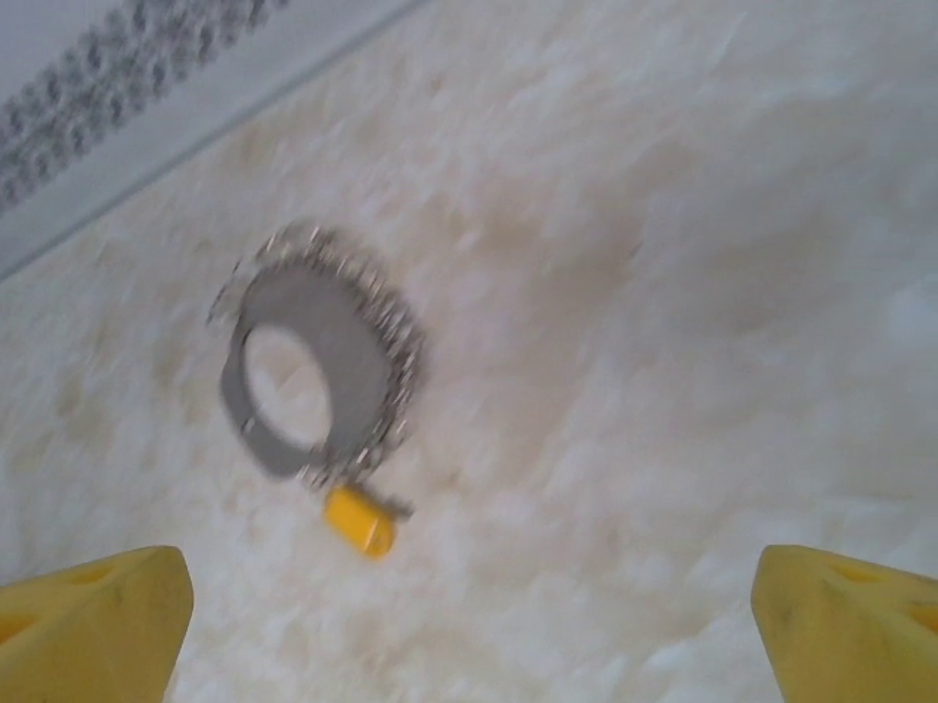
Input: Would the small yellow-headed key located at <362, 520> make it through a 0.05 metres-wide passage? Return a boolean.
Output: True
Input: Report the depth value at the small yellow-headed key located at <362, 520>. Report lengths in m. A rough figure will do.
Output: Somewhere near 0.28 metres.
